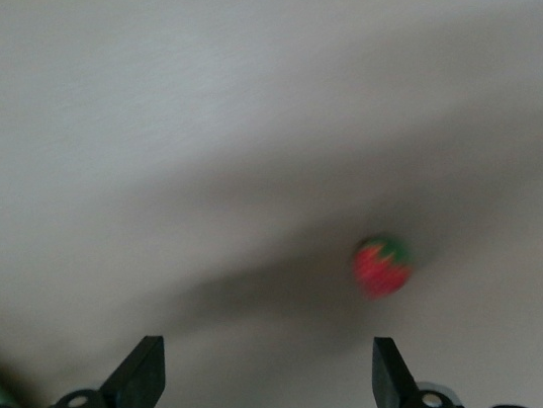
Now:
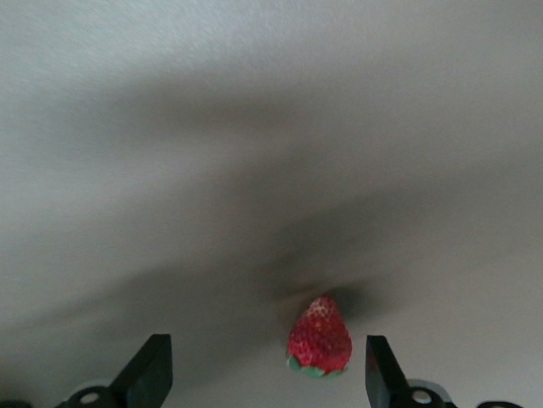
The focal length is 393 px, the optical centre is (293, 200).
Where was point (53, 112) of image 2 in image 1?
[91, 129]
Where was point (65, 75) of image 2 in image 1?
[99, 102]
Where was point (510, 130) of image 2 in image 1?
[451, 120]
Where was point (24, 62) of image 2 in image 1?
[73, 95]
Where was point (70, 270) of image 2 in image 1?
[103, 249]
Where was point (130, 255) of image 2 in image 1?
[148, 236]
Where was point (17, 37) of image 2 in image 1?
[69, 80]
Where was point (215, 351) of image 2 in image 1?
[219, 321]
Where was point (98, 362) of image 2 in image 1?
[125, 329]
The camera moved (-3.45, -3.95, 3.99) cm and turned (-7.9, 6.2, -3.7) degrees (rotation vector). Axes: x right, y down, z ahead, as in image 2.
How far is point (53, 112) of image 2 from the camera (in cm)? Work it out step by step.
In image 1: (91, 129)
Lens distortion: small
With the camera's turn undone = (91, 129) rotated by (7.9, -6.2, 3.7) degrees = (32, 48)
Parallax in y = 48 - 112 = -64 px
Pixels from centre = 48 - 200 = -152 px
Depth = (focal length * move down - pixels from centre * move ahead) / parallax = (393 * (-3.95) - (-152) * 3.99) / (-64) = (-1552.35 - (-606.48)) / (-64) = -945.87 / (-64) = 14.8 cm
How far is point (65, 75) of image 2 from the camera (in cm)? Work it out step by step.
In image 1: (99, 102)
Lens distortion: small
With the camera's turn undone = (99, 102) rotated by (7.9, -6.2, 3.7) degrees = (41, 18)
Parallax in y = 18 - 75 = -57 px
Pixels from centre = 18 - 200 = -182 px
Depth = (focal length * move down - pixels from centre * move ahead) / parallax = (393 * (-3.95) - (-182) * 3.99) / (-57) = (-1552.35 - (-726.18)) / (-57) = -826.17 / (-57) = 14.5 cm
